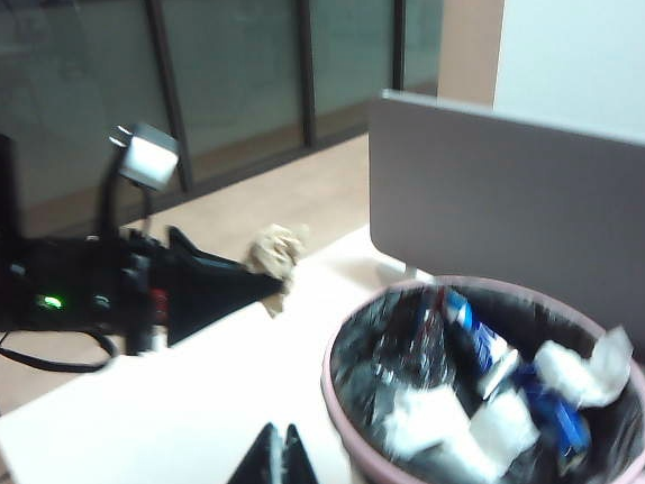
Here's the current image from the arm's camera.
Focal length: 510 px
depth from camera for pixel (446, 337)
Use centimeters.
45.0 cm
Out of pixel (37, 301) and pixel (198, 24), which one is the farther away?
pixel (198, 24)
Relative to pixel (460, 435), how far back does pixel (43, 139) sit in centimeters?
224.8 cm
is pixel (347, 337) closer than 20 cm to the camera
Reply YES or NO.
NO
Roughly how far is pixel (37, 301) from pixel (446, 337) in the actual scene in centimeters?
31.7 cm
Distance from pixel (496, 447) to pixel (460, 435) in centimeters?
2.6 cm
